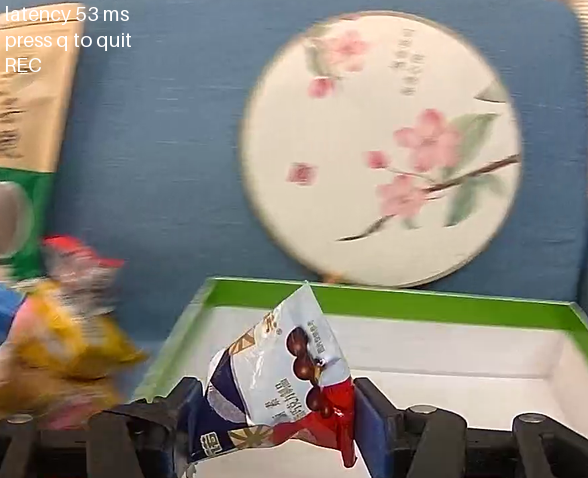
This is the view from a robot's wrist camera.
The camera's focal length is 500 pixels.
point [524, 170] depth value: 353 millimeters.
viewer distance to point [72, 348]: 258 millimeters.
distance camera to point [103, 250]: 393 millimeters.
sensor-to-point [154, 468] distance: 87 millimeters.
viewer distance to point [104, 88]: 389 millimeters.
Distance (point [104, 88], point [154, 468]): 372 millimeters.
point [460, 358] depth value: 353 millimeters.
